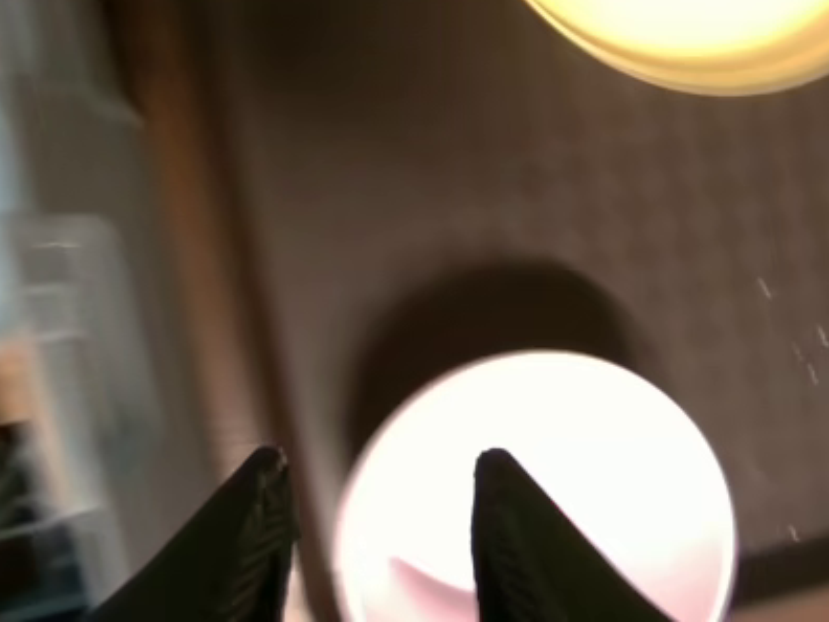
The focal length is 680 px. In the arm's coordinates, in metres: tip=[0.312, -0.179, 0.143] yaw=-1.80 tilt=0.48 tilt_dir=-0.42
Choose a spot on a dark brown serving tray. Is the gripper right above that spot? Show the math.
Dark brown serving tray: at (434, 183)
Going straight down, the gripper lands at: (326, 345)
Gap right in the picture ≈ 0.038 m
Gap up in the picture ≈ 0.059 m
Picture right, in the arm's axes = (cos(yaw), sin(yaw)) = (cos(-1.80), sin(-1.80)) = (-0.227, -0.974)
Picture up, in the arm's axes = (-sin(yaw), cos(yaw)) = (0.974, -0.227)
Move = gap right × picture right + gap up × picture up = 0.038 × (-0.227, -0.974) + 0.059 × (0.974, -0.227) = (0.049, -0.050) m
Goal = tip + move = (0.312, -0.179) + (0.049, -0.050) = (0.361, -0.229) m
Length of the move = √(0.049² + (-0.050)²) = 0.070 m
Lined up (within 0.02 m)? 0.070 ≥ 0.02, so no
